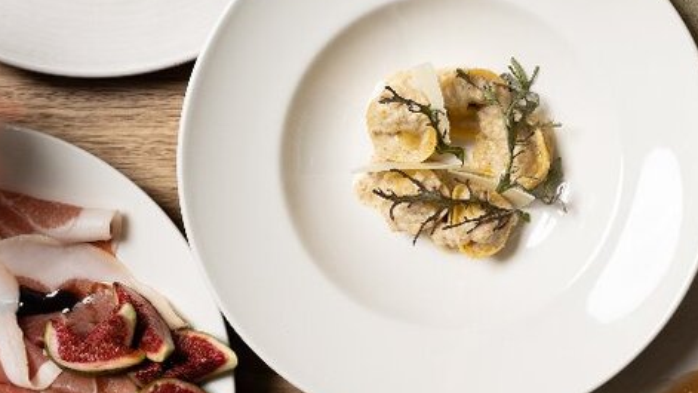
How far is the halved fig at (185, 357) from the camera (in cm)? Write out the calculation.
Endpoints: (135, 370), (236, 367)
Real span ≈ 5.1 cm
Span in the image = √((236 - 135)² + (370 - 367)²) = 101 px
Focal length ≈ 1640 px
Depth = focal length × real span / span in the image = 1640 × 5.1 / 101 = 82.8 cm
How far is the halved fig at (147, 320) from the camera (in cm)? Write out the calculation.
Endpoints: (130, 286), (156, 363)
Real span ≈ 4.1 cm
Span in the image = √((156 - 130)² + (363 - 286)²) = 81 px
Depth = focal length × real span / span in the image = 1640 × 4.1 / 81 = 83.0 cm
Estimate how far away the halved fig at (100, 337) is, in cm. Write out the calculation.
Endpoints: (47, 353), (143, 353)
Real span ≈ 4.9 cm
Span in the image = 143 - 47 = 96 px
Depth = focal length × real span / span in the image = 1640 × 4.9 / 96 = 83.7 cm
